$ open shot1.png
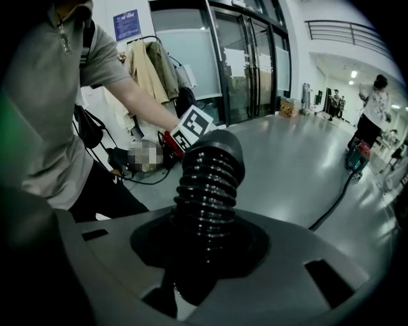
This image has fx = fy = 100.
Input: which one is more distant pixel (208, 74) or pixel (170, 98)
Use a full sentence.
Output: Out of pixel (208, 74) and pixel (170, 98), the one further from the camera is pixel (208, 74).
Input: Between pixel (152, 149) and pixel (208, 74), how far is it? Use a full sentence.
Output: Measured in 3D, the distance from pixel (208, 74) to pixel (152, 149) is 1.50 metres.
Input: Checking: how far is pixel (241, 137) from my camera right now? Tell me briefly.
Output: Measured from the camera, pixel (241, 137) is 1.58 metres away.
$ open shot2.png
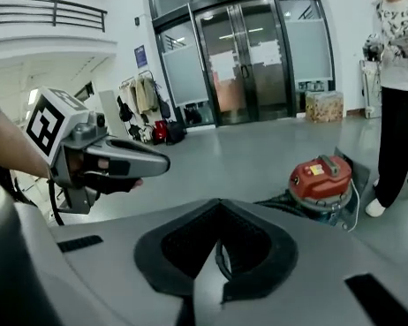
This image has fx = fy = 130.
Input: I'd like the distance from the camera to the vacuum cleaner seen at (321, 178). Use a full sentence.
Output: In camera coordinates, the vacuum cleaner seen at (321, 178) has a depth of 0.46 metres.
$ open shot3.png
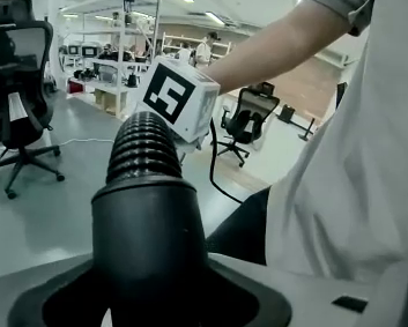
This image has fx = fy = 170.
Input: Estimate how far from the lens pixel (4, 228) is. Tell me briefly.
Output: The distance between the lens and pixel (4, 228) is 0.56 metres.
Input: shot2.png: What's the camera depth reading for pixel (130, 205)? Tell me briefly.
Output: The distance from the camera to pixel (130, 205) is 1.34 metres.
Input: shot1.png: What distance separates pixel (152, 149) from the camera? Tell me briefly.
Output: The z-distance from the camera to pixel (152, 149) is 1.04 metres.
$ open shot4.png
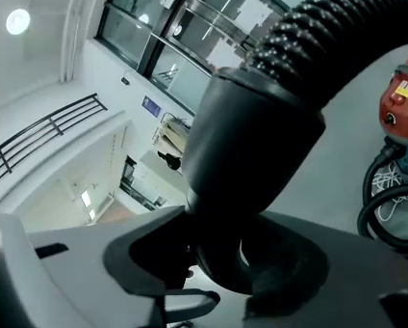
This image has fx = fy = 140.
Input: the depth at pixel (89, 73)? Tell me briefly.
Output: Looking through the camera, pixel (89, 73) is about 2.85 metres away.
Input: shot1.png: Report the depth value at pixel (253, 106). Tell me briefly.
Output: From the lens, pixel (253, 106) is about 1.94 metres away.
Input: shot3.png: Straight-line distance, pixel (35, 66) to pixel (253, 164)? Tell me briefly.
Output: As the crow flies, pixel (35, 66) to pixel (253, 164) is 2.83 metres.
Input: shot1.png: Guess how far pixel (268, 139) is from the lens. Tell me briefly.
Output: Pixel (268, 139) appears at a camera distance of 1.42 metres.
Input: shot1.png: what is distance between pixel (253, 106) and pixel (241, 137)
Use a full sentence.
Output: The vector from pixel (253, 106) to pixel (241, 137) has a length of 1.09 metres.
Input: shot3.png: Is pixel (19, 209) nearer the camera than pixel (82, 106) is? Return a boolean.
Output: True
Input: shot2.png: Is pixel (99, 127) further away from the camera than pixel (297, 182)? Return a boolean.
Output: False
